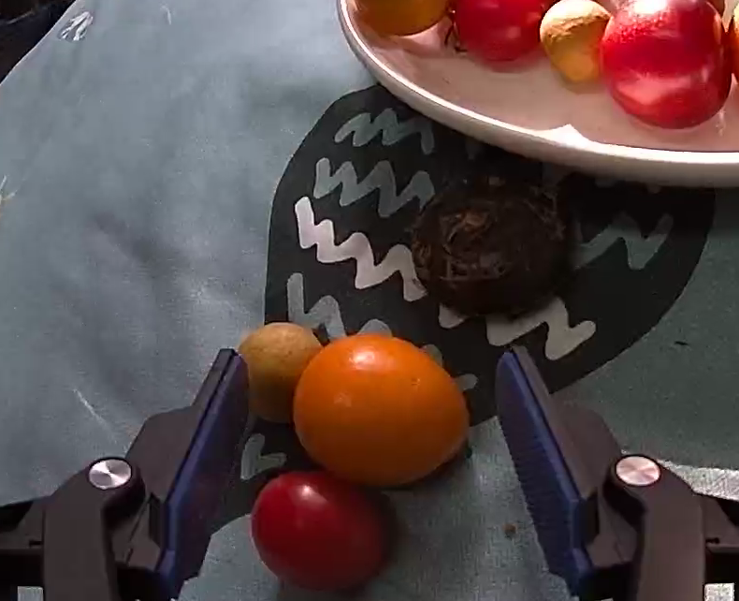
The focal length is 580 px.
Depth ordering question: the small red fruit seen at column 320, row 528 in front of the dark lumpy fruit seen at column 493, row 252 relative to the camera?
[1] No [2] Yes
2
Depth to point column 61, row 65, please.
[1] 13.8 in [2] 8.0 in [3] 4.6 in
1
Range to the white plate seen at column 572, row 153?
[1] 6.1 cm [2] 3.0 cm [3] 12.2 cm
3
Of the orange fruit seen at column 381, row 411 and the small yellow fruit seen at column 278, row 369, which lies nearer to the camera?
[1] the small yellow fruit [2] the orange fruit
2
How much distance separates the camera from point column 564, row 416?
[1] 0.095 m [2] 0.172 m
1
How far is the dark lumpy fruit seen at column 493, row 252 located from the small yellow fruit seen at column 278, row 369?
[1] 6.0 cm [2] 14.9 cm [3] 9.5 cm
1
